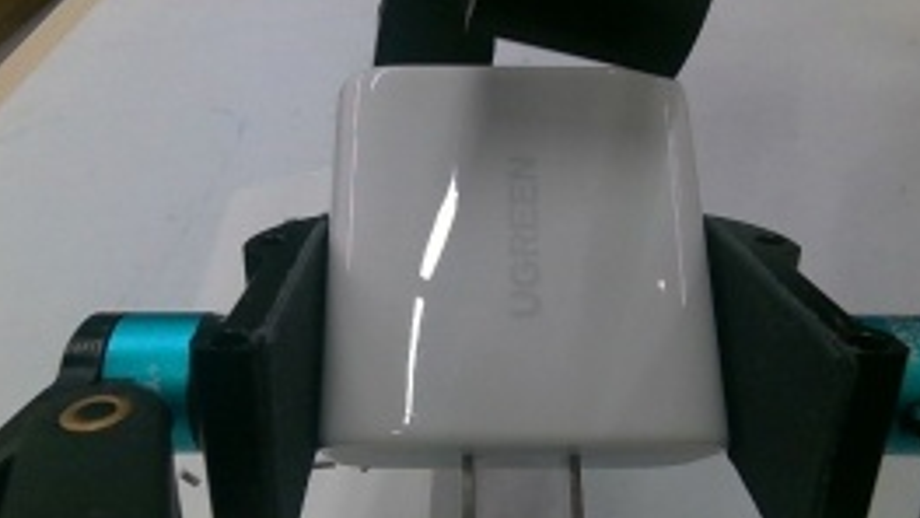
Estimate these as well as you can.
Question: Quick check: width of the white charger?
Answer: About 43 millimeters

Question: Camera distance of the white charger?
Answer: About 82 millimeters

